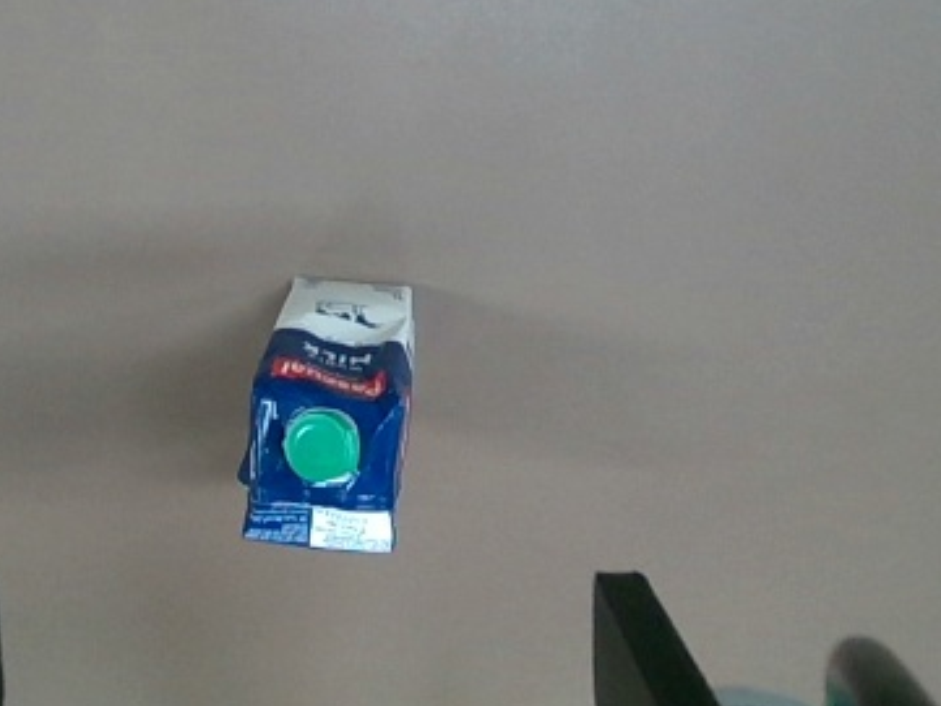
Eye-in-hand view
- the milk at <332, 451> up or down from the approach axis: down
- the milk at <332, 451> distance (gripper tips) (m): 0.28
